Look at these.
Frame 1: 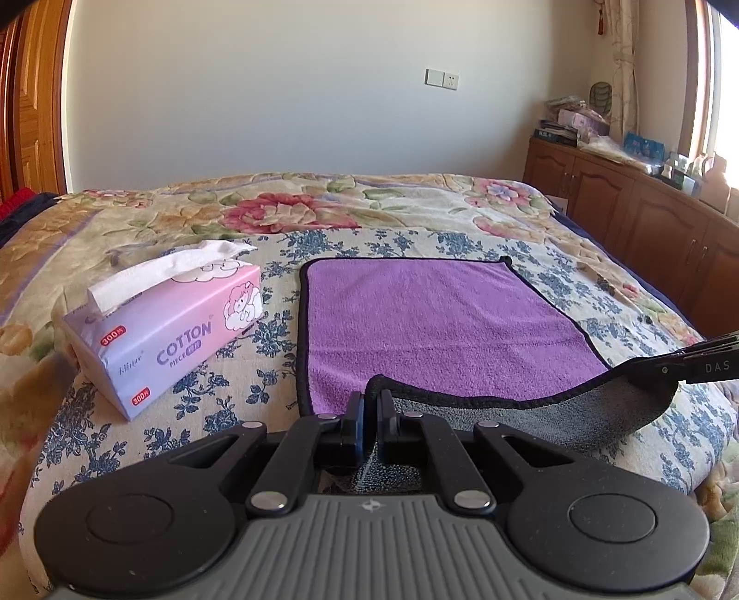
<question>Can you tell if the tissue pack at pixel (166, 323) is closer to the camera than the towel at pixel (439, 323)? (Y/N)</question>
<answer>Y</answer>
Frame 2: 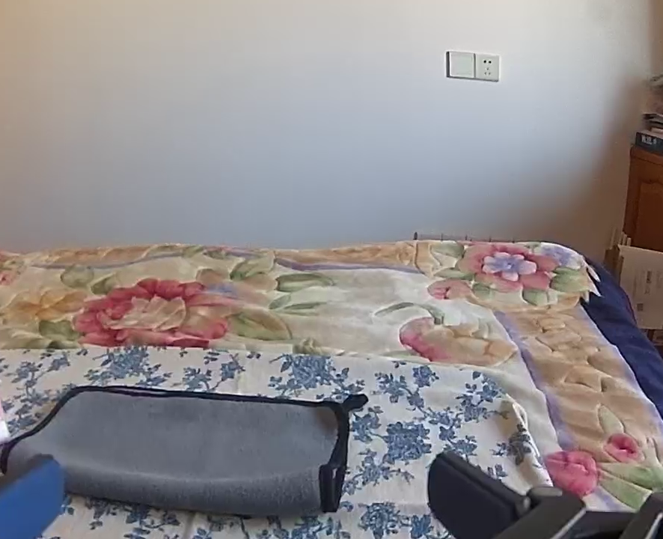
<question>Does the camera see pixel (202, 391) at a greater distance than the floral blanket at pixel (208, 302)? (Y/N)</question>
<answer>N</answer>
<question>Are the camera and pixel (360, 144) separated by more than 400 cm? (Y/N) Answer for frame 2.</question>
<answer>N</answer>
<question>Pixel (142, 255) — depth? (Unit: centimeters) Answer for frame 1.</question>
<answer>43.5</answer>
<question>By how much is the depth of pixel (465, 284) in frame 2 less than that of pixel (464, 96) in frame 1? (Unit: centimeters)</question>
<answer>46.7</answer>
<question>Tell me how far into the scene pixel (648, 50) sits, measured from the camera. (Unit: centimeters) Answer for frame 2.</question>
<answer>159.1</answer>
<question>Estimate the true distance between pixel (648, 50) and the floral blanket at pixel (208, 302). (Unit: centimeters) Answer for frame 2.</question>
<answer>171.0</answer>
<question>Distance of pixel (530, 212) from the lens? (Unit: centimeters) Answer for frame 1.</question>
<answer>85.6</answer>
